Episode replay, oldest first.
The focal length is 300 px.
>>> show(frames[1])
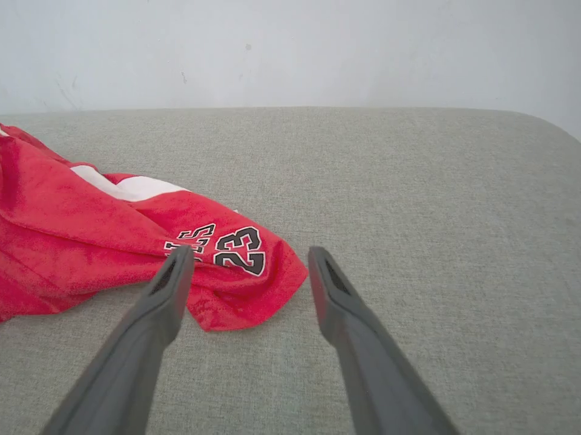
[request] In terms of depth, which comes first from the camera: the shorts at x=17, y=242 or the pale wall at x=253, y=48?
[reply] the shorts
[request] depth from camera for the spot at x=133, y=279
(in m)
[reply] 0.178 m
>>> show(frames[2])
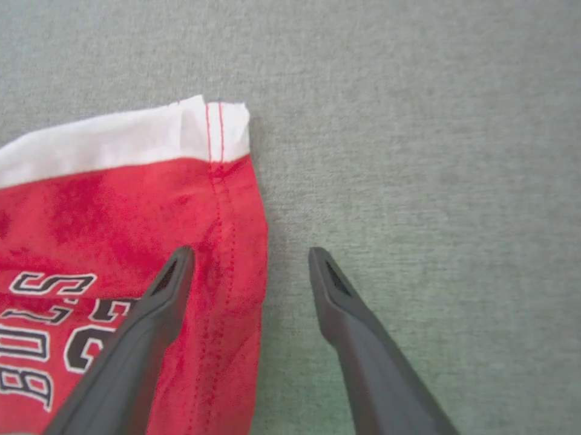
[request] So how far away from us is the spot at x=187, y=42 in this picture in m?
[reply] 0.152 m
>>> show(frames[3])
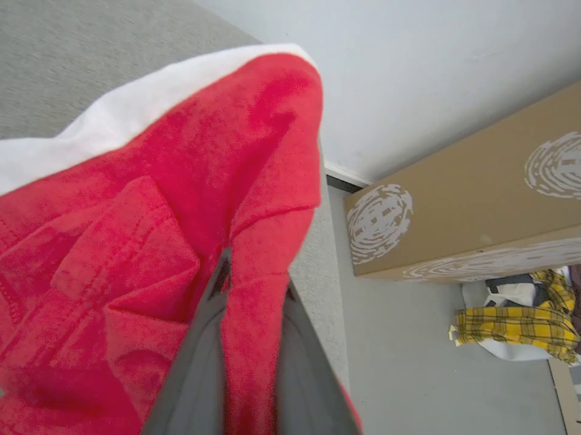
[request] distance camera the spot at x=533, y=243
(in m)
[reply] 0.609 m
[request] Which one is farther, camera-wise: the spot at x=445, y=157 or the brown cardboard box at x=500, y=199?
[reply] the spot at x=445, y=157
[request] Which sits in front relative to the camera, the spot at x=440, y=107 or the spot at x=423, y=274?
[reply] the spot at x=440, y=107
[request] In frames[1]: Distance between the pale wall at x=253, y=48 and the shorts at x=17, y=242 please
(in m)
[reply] 0.462 m
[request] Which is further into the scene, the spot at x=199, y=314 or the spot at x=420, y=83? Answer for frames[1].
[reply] the spot at x=420, y=83
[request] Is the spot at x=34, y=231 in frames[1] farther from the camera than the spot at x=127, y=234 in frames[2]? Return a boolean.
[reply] true
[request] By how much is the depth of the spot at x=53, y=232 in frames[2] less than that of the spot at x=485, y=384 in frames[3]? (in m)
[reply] 1.060 m
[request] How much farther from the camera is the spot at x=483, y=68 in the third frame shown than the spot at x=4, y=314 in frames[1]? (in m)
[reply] 0.430 m
